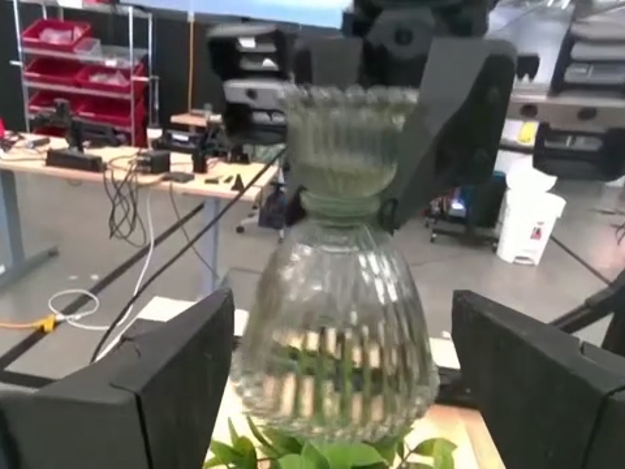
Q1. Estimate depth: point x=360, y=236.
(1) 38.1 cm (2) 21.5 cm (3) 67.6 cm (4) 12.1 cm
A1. (4)

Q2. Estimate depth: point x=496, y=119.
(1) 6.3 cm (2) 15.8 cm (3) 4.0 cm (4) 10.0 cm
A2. (2)

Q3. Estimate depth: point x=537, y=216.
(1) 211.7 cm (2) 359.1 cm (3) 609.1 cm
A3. (2)

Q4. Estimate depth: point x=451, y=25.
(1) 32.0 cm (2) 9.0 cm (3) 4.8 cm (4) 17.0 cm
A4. (4)

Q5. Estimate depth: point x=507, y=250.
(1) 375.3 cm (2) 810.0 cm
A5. (1)

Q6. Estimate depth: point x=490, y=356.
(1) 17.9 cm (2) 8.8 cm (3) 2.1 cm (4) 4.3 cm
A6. (2)

